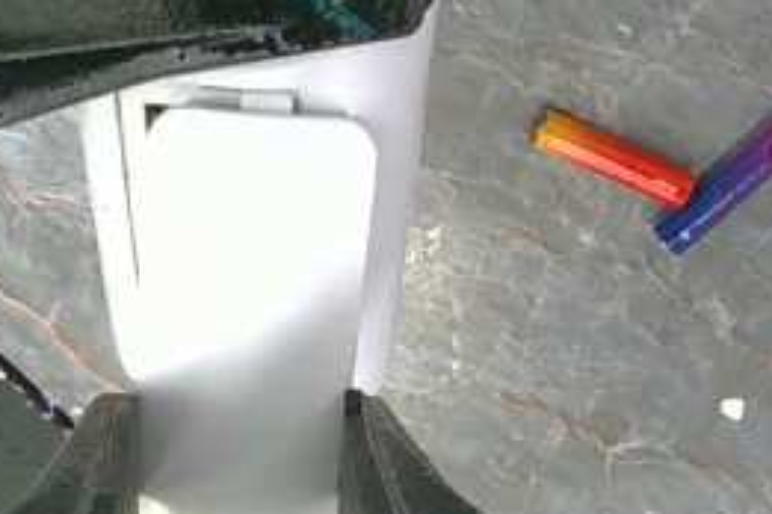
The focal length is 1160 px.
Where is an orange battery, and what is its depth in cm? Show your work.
Pixel: (563, 134)
Opposite edges: (540, 126), (691, 194)
Size in pixels = √((691 − 540)² + (194 − 126)²) = 166 px
Real size ≈ 4.3 cm
Distance = focal length × real size / size in pixels = 1160 × 4.3 / 166 = 30.0 cm
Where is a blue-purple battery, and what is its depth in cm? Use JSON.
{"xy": [740, 172], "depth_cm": 29.7}
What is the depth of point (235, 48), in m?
0.119
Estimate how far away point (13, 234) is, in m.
0.346
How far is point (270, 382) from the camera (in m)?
0.145
